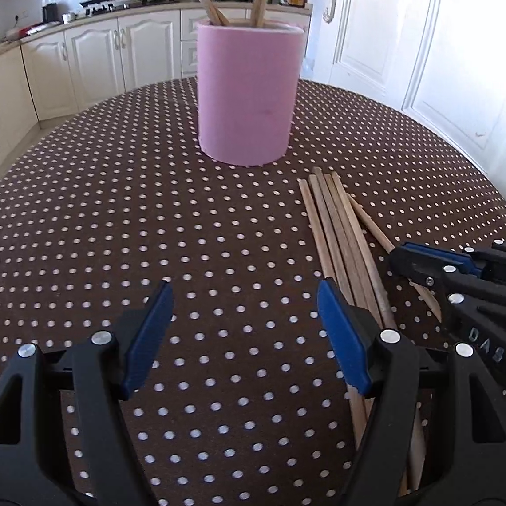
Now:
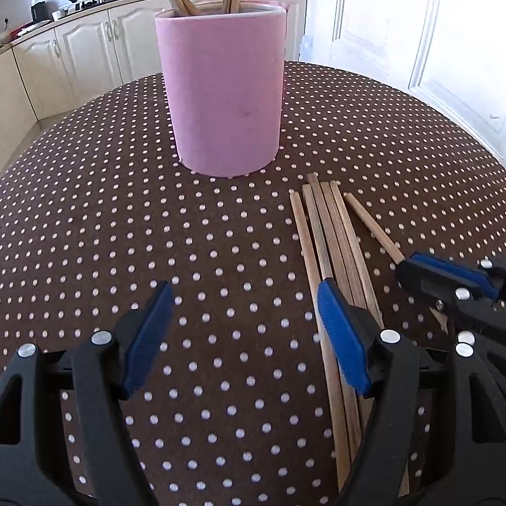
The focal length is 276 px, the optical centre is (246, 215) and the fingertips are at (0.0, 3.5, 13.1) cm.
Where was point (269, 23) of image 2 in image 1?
[292, 40]
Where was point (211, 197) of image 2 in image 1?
[230, 180]
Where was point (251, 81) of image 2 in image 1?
[274, 85]
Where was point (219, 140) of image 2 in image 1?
[242, 133]
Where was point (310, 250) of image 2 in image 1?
[319, 227]
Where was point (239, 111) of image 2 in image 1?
[260, 109]
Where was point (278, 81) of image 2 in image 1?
[293, 89]
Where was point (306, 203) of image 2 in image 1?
[313, 188]
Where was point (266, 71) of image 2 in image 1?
[286, 79]
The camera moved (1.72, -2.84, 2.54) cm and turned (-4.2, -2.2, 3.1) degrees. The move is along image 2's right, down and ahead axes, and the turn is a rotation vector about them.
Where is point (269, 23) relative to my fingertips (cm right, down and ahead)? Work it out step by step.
Same point in image 1: (292, 40)
Lens distortion: too large to triangulate
Depth ≈ 11.9 cm
Right of the camera ≈ 1.2 cm
Down from the camera ≈ -10.1 cm
Offset = (right, down, depth) - fingertips = (1.2, -10.1, 11.9) - (0.0, 3.5, 13.1) = (1.2, -13.6, -1.2) cm
Between the fingers? no
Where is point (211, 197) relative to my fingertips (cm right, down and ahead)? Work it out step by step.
Same point in image 1: (230, 180)
Lens distortion: small
Corrected for the turn = (230, 180) rotated by (4.2, 2.2, -3.1) degrees = (238, 160)
Disparity in y = 160 - 197 = -37 px
Pixels from centre = 160 - 215 = -55 px
Depth = (focal length × move down - pixels from centre × move ahead) / disparity = (276 × (-2.84) - (-55) × 2.54) / (-37) = (-783.84 - (-139.7)) / (-37) = -644.14 / (-37) = 17.4 cm
Right of the camera = (x - centre x) × depth / focal length = (211 - 246) × 17.4 / 276 = -2.2 cm
Down from the camera = (y - centre y) × depth / focal length = (197 - 215) × 17.4 / 276 = -1.1 cm
Offset = (right, down, depth) - fingertips = (-2.2, -1.1, 17.4) - (0.0, 3.5, 13.1) = (-2.2, -4.6, 4.3) cm
Between the fingers? no
